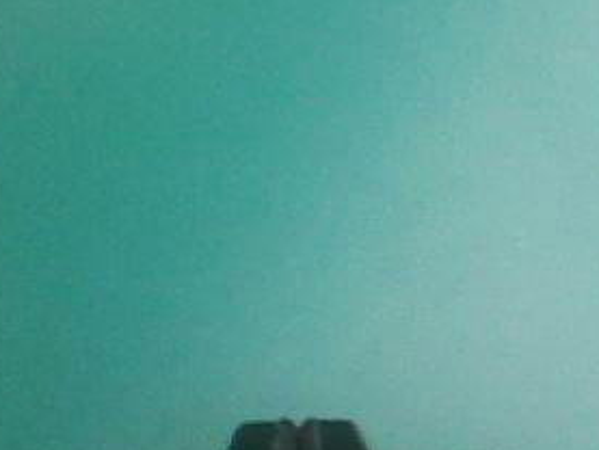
Let me know the depth of the spot at pixel (158, 360). (in cm) Answer in JSON. Answer: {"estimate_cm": 12.6}
Report the depth value at the spot at pixel (221, 104). (in cm) Answer in JSON. Answer: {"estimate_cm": 13.4}
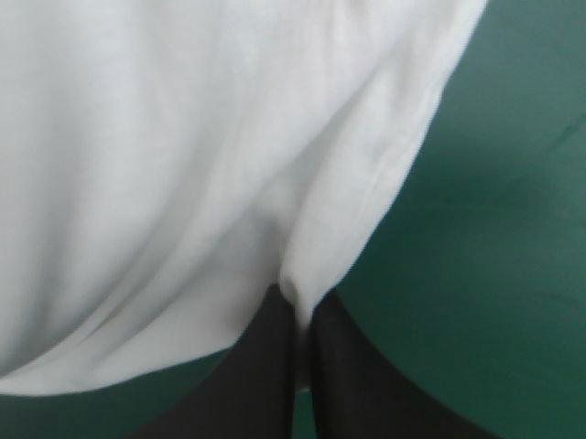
Let me know the depth of the spot at pixel (373, 192). (in cm) Answer in JSON. Answer: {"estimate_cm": 11.3}
Report the depth value at the spot at pixel (114, 367). (in cm) Answer in JSON. Answer: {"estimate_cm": 13.9}
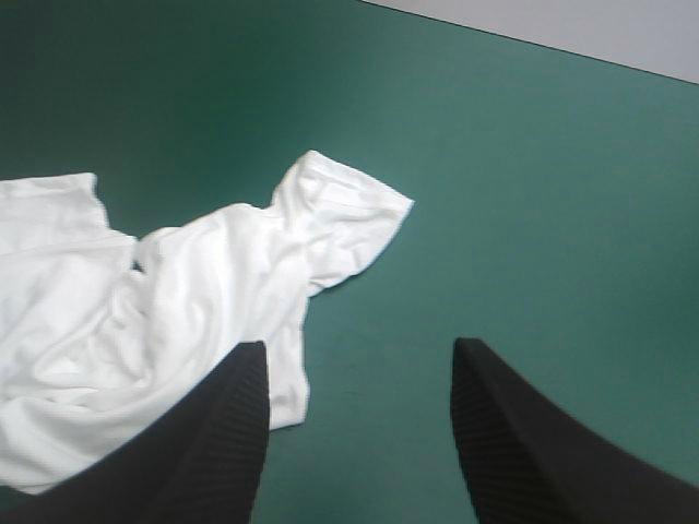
Let me know the depth of the spot at pixel (465, 207). (in cm) Answer in JSON. Answer: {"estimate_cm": 52.9}
Report the depth value at the spot at pixel (174, 214). (in cm) Answer in JSON. Answer: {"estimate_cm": 51.0}
